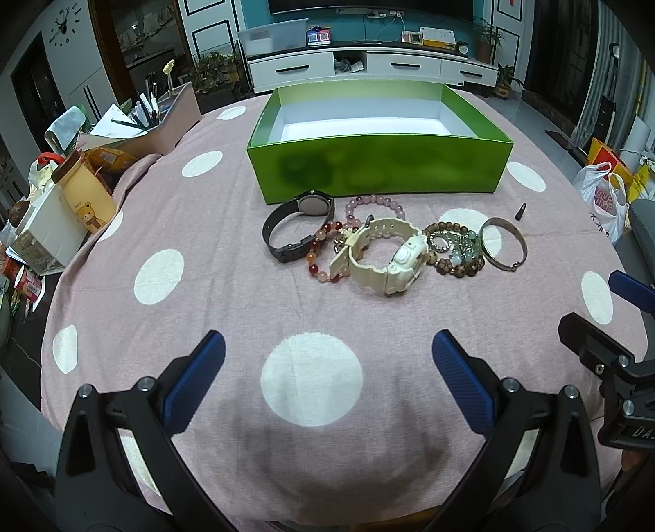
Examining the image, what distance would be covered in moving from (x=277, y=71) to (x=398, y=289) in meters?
1.871

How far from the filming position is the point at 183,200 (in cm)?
29.5

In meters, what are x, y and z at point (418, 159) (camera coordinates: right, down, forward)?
(0.090, -0.098, 0.222)

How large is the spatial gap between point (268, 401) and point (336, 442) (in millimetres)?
56

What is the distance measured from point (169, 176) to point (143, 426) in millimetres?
405

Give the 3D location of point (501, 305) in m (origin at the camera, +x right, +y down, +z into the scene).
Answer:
(0.150, 0.039, 0.177)

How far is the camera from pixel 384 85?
0.321 meters

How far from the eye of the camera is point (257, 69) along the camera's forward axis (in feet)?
4.462

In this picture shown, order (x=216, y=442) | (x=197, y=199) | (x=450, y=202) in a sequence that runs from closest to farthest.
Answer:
1. (x=216, y=442)
2. (x=450, y=202)
3. (x=197, y=199)

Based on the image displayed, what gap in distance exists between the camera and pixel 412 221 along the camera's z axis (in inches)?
9.34

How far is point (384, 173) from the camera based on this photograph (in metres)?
0.237

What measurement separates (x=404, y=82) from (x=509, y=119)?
186.3 centimetres

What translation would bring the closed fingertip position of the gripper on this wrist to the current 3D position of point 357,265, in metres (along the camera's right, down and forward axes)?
(0.021, -0.031, 0.049)

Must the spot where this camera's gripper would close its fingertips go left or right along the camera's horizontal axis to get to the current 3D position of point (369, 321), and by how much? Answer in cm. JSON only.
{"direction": "right", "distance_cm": 3.2}

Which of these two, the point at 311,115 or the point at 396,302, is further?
the point at 311,115

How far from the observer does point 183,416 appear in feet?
0.210

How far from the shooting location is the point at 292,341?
18.0 cm

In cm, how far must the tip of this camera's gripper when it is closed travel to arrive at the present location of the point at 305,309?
6.6

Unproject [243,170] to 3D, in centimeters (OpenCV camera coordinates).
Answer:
(-11.5, -12.3, 31.6)

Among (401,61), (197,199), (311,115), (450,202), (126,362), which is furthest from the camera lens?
(401,61)

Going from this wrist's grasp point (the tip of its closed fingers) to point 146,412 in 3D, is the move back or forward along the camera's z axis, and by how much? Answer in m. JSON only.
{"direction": "back", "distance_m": 0.081}

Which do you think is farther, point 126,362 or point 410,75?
point 410,75

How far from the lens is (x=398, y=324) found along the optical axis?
0.593 ft

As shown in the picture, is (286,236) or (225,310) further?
(286,236)

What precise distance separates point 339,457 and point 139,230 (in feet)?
1.140

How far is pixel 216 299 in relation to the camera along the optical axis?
20.5 centimetres

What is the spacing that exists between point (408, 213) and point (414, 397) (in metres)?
0.173
